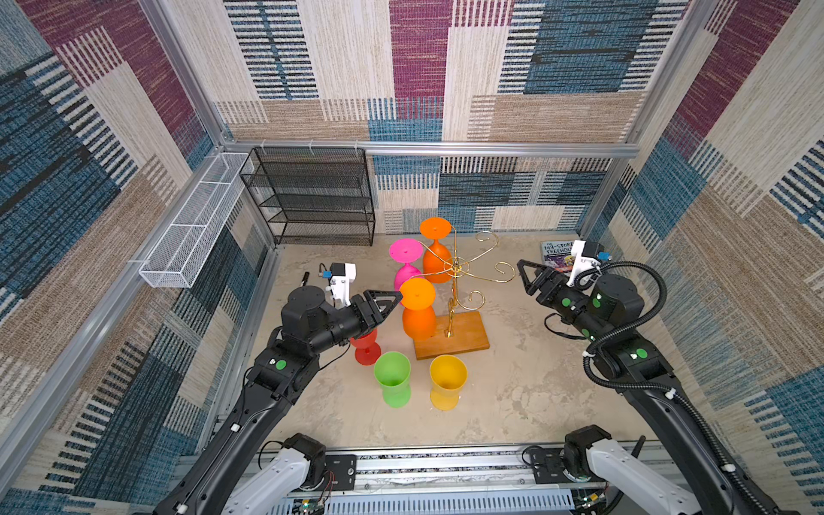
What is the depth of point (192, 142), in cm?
84.4
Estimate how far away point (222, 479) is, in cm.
40.9
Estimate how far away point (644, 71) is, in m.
0.840
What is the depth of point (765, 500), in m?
0.390
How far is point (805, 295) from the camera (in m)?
0.555
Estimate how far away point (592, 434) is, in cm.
67.5
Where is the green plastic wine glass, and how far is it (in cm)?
(392, 369), 79.3 cm
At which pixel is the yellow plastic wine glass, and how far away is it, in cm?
(448, 373), 79.2 cm
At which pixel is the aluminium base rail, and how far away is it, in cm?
(483, 481), 74.1 cm
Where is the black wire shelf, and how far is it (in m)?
(307, 196), 1.125 m
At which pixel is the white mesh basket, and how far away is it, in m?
(178, 256), 0.720 m
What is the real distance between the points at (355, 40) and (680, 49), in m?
0.771
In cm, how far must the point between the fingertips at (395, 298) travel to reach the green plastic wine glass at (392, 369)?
22.3
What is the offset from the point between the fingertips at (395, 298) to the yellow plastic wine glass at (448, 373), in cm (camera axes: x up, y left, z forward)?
-19.3, -12.1, 12.3
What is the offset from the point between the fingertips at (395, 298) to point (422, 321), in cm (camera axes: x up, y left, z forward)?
-5.8, -5.5, 7.1
